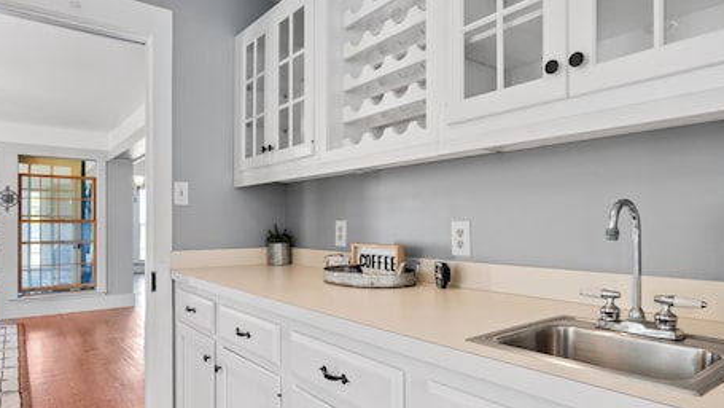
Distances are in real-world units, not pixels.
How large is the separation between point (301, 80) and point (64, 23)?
1.06m

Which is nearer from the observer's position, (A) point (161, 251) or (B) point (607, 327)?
(B) point (607, 327)

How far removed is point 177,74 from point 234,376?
150cm

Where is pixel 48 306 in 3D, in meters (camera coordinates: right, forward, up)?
(-4.01, 6.03, -1.32)

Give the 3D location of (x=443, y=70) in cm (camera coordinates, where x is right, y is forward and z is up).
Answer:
(23, 139, 38)

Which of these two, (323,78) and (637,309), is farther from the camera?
(323,78)

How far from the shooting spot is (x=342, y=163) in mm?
1793

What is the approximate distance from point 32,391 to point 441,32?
346 cm

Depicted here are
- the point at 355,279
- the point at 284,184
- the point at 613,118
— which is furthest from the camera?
the point at 284,184

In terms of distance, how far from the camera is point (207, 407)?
1836 mm

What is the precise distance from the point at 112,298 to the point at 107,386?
375cm

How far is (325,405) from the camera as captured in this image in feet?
3.85

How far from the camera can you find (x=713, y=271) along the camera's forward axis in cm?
112

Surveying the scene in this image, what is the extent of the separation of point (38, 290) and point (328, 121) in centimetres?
631

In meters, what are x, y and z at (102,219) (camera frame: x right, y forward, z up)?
(-3.61, 6.65, -0.22)

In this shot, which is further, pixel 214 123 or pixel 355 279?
pixel 214 123

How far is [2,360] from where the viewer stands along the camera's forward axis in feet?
12.7

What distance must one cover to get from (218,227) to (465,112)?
1.57m

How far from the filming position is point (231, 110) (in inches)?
99.2

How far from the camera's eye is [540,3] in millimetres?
1179

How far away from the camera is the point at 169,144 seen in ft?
7.57

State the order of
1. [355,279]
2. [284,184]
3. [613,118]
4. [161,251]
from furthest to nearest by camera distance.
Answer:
1. [284,184]
2. [161,251]
3. [355,279]
4. [613,118]

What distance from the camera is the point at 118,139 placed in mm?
6264
